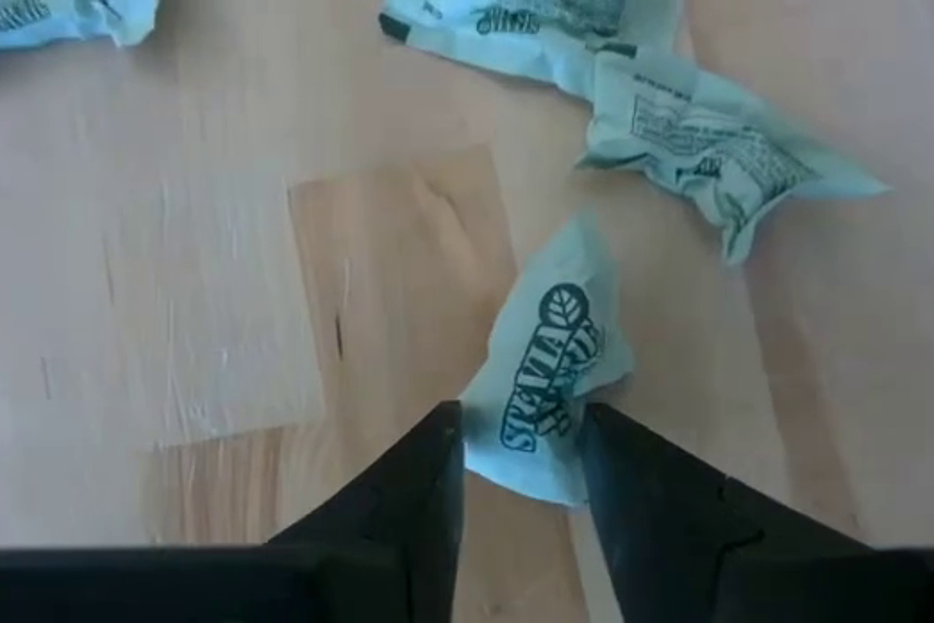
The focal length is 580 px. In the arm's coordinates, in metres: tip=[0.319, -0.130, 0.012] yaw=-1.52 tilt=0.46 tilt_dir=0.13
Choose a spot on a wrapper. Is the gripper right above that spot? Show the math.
Wrapper: at (550, 379)
Where the gripper would land: (526, 427)
Offset right in the picture ≈ 0.003 m
Offset up in the picture ≈ 0.009 m
Picture right, in the arm's axes = (cos(yaw), sin(yaw)) = (cos(-1.52), sin(-1.52)) = (0.051, -0.999)
Picture up, in the arm's axes = (-sin(yaw), cos(yaw)) = (0.999, 0.051)
Move = offset right * picture right + offset up * picture up = 0.003 * (0.051, -0.999) + 0.009 * (0.999, 0.051) = (0.009, -0.003) m
New position = tip + move = (0.319, -0.130) + (0.009, -0.003) = (0.328, -0.133) m
Distance to move = sqrt(0.009^2 + (-0.003)^2) = 0.009 m
Lined up (within 0.02 m)? 0.009 < 0.02, so yes
